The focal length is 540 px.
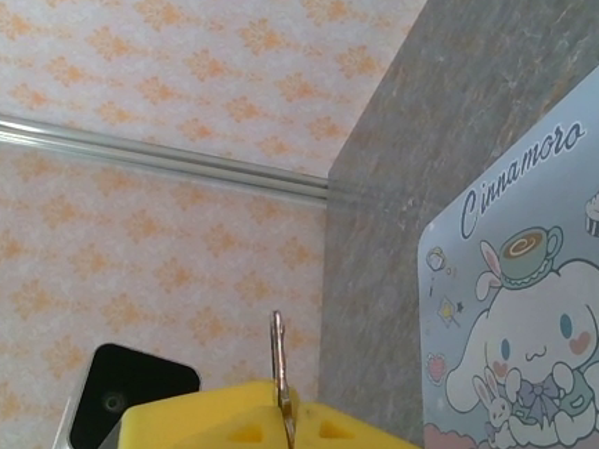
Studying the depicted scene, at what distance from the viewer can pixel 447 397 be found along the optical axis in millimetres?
247

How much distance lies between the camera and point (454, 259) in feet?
0.859

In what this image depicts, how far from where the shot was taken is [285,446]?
75 millimetres

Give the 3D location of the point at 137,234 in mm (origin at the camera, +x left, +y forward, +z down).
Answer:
(249, 830, 15)

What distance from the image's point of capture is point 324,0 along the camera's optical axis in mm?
605

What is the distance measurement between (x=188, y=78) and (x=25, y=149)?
1.021ft

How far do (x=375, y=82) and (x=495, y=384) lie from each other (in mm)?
560

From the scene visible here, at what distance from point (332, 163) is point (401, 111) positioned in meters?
0.306

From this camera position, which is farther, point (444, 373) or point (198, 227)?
point (198, 227)

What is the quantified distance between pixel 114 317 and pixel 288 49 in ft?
1.447

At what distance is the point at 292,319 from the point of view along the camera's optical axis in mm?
829

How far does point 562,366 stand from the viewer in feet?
0.586

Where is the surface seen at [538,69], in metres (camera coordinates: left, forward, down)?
(-0.155, 0.351, -0.101)

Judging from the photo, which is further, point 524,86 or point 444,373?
point 524,86

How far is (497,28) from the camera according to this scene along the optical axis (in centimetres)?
41.5

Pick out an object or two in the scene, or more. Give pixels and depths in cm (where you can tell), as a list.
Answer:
- key (278, 351)
- tin (566, 303): 18.1 cm

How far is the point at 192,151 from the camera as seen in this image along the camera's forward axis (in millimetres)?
885

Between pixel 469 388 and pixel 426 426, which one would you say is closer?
pixel 469 388
